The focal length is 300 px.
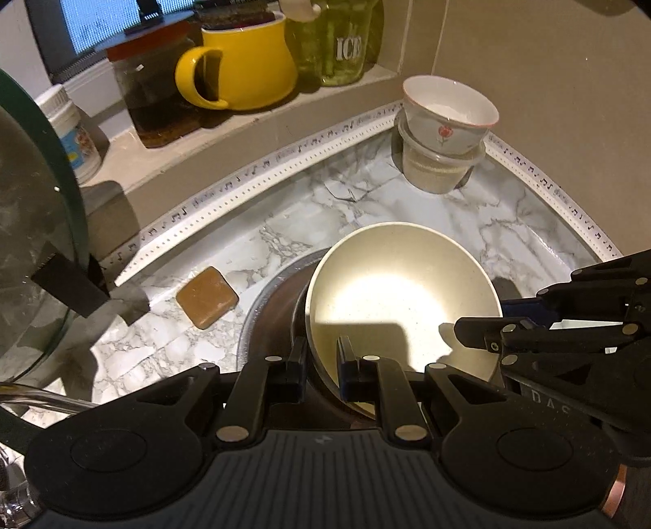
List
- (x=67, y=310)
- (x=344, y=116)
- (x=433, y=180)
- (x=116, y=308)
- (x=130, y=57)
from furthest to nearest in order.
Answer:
1. (x=433, y=180)
2. (x=344, y=116)
3. (x=116, y=308)
4. (x=67, y=310)
5. (x=130, y=57)

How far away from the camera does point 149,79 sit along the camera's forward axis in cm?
16.5

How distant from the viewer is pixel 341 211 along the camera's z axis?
0.34 metres

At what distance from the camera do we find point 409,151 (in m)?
0.33

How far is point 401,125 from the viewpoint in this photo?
1.044ft

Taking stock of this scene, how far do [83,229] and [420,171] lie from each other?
13.56 inches

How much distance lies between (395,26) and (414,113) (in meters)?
0.12

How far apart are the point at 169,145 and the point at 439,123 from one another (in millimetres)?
249

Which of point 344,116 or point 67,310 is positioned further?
point 344,116

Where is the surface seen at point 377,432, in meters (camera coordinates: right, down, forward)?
(0.012, 0.036, 0.061)

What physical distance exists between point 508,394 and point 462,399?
0.049 feet

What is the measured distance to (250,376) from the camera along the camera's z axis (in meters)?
0.09

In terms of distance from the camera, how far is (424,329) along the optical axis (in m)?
0.20

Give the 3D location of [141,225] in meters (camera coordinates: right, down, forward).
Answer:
(-0.155, -0.040, 0.227)

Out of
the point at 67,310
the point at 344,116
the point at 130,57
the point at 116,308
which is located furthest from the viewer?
the point at 344,116

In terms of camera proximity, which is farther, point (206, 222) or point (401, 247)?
point (206, 222)

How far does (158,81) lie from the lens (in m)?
0.17

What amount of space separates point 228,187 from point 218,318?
4.81 inches

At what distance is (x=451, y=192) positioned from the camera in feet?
1.19

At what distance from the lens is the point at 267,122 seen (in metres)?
0.25

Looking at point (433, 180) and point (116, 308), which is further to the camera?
point (433, 180)

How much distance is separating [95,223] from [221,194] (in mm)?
120

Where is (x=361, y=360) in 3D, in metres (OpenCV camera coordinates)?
(0.014, 0.032, 0.108)
